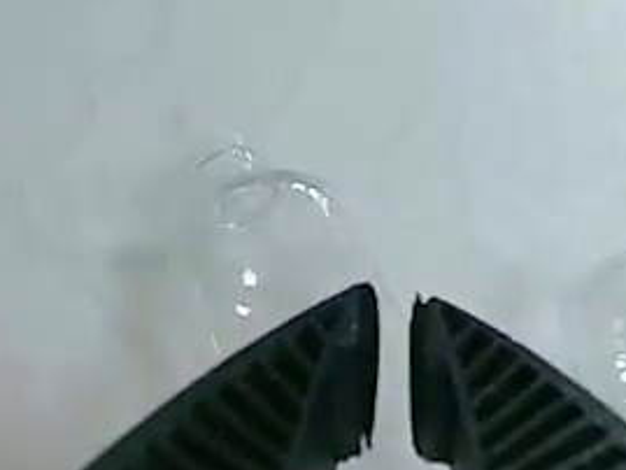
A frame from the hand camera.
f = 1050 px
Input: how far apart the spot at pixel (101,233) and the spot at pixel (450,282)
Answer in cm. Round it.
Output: Approximately 8 cm.
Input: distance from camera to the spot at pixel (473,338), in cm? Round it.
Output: Depth: 13 cm.
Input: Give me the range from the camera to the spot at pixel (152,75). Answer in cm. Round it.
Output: Depth: 29 cm.
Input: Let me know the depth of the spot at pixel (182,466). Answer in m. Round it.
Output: 0.10 m from the camera.
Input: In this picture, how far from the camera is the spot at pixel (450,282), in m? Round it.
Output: Approximately 0.25 m.
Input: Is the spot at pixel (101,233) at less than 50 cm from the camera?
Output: yep
